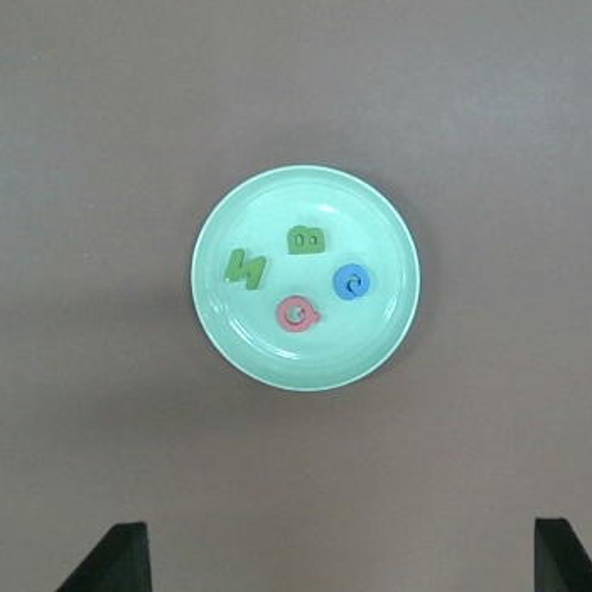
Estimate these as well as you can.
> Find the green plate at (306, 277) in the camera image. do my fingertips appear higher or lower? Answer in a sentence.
In the camera image, the fingertips appear lower than the green plate at (306, 277).
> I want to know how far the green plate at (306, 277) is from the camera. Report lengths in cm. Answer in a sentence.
The green plate at (306, 277) has a depth from the camera of 58.9 cm.
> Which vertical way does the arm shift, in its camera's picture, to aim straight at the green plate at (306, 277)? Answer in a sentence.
For pointing at the green plate at (306, 277), the required shift in the wrist image is up.
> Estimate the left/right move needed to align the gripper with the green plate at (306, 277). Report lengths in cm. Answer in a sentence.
Taken left-right from the claw, the green plate at (306, 277) is located 5.6 cm left.
